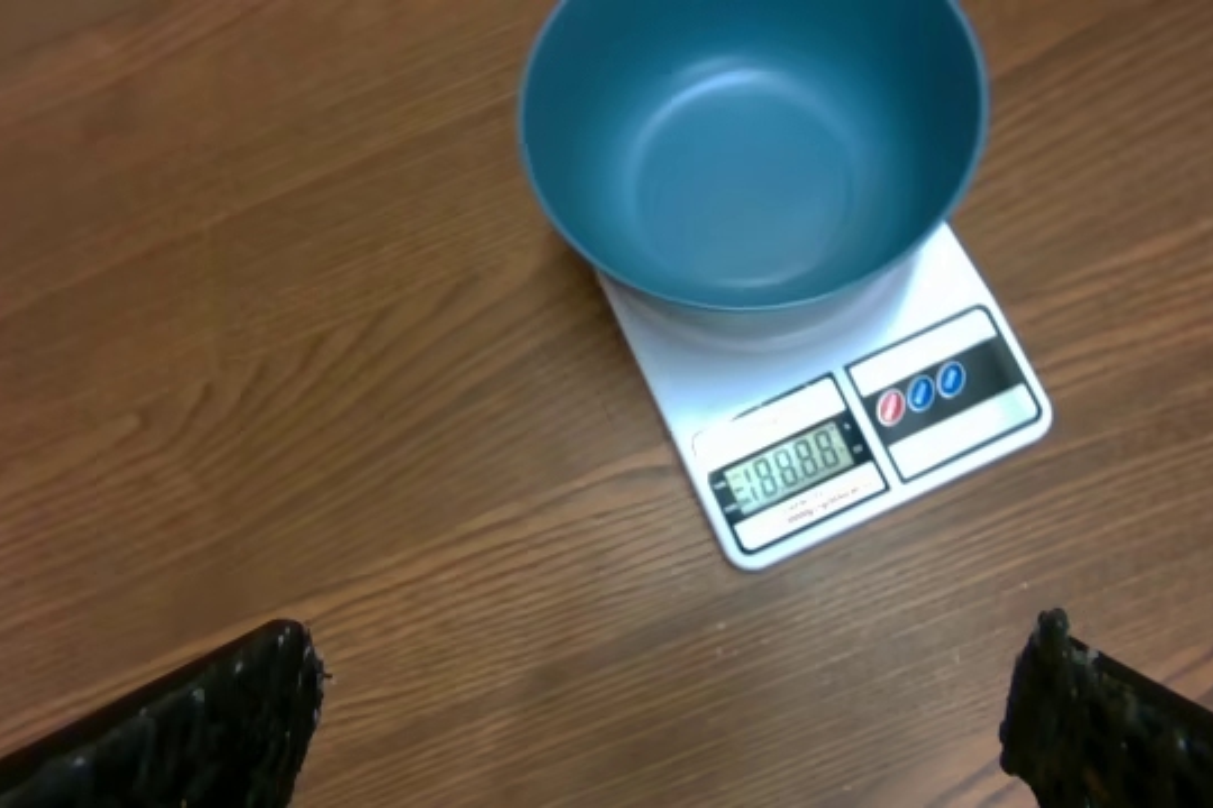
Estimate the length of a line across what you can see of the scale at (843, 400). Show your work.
Real size ≈ 15.0 cm
Edge pixels: (671, 427), (985, 287)
Apparent size = √((985 - 671)² + (427 - 287)²) = 344 px
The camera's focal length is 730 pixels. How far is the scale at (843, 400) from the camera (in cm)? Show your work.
Distance = focal length · real size / apparent size = 730 · 15.0 / 344 = 31.8 cm
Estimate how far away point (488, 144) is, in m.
0.387
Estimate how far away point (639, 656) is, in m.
0.312
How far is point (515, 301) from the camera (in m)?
0.361
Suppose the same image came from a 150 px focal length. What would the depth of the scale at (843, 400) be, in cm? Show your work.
Distance = focal length · real size / apparent size = 150 · 15.0 / 344 = 6.5 cm
